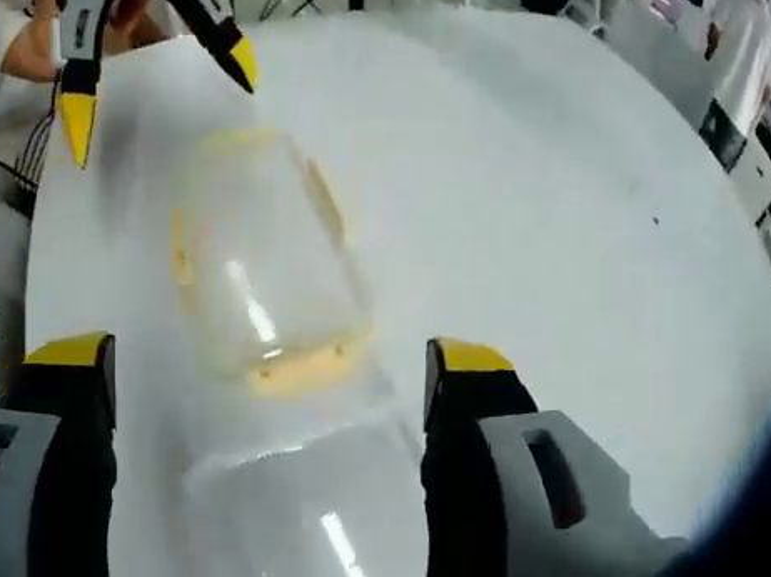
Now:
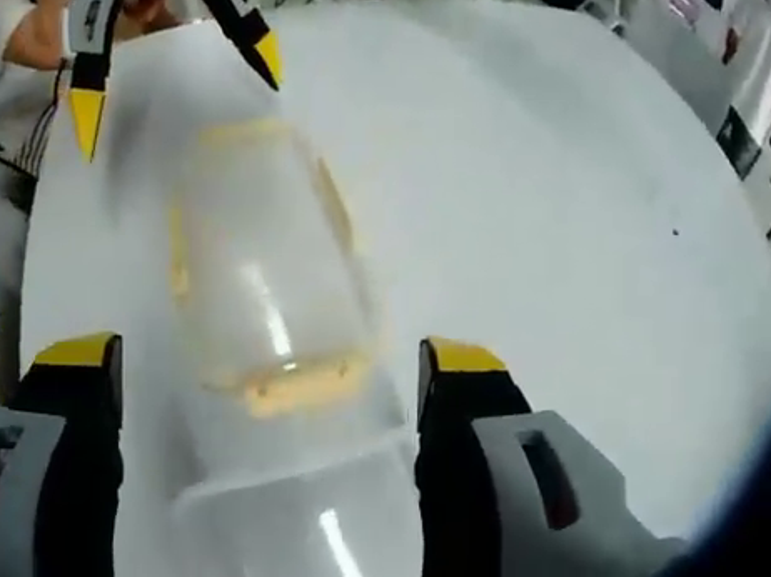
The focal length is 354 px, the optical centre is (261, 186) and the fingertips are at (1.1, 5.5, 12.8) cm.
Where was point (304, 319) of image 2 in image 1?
[299, 306]
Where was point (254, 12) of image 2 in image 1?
[228, 20]
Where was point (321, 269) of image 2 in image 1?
[313, 260]
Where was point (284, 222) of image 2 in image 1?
[277, 218]
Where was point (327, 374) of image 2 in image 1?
[324, 354]
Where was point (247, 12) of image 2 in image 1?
[221, 20]
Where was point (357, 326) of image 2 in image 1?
[351, 309]
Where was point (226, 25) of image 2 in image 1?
[201, 35]
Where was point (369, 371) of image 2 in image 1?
[364, 348]
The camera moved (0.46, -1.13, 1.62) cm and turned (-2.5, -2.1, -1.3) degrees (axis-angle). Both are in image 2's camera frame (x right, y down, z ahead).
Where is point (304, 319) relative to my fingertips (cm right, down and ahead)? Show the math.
Same point in image 1: (299, 306)
Lens distortion: small
With the camera's turn undone = (299, 306) rotated by (2.5, 2.1, 1.3) degrees = (309, 290)
Shift in y = 290 - 319 = -29 px
Pixels from centre = 290 - 186 = 104 px
Depth = (focal length * move down - pixels from centre * move ahead) / shift = (354 * (-1.13) - 104 * 1.62) / (-29) = (-400.02 - 168.48) / (-29) = -568.5 / (-29) = 19.6 cm
Right of the camera ≈ 2.5 cm
Down from the camera ≈ 7.8 cm
From the fingertips = (right, down, depth) - fingertips = (2.5, 7.8, 19.6) - (1.1, 5.5, 12.8) = (1.4, 2.3, 6.8) cm
Is that point where the fingertips would close? no
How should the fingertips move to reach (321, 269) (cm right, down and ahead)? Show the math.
Same point in image 1: (313, 260)
Lens distortion: small
With the camera's turn undone = (313, 260) rotated by (2.5, 2.1, 1.3) degrees = (324, 246)
Shift in y = 246 - 269 = -23 px
Pixels from centre = 246 - 186 = 60 px
Depth = (focal length * move down - pixels from centre * move ahead) / shift = (354 * (-1.13) - 60 * 1.62) / (-23) = (-400.02 - 97.2) / (-23) = -497.22 / (-23) = 21.6 cm
Right of the camera ≈ 3.8 cm
Down from the camera ≈ 5.2 cm
From the fingertips = (right, down, depth) - fingertips = (3.8, 5.2, 21.6) - (1.1, 5.5, 12.8) = (2.7, -0.3, 8.8) cm
Is that point where the fingertips would close? no
